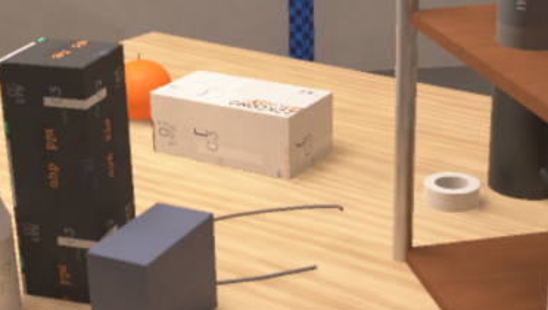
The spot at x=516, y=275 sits 83 centimetres from the camera.
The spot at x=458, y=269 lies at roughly 84 centimetres from the camera.
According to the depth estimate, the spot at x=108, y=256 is 72 centimetres from the camera.
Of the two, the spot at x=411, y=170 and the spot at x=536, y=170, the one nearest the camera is the spot at x=411, y=170.
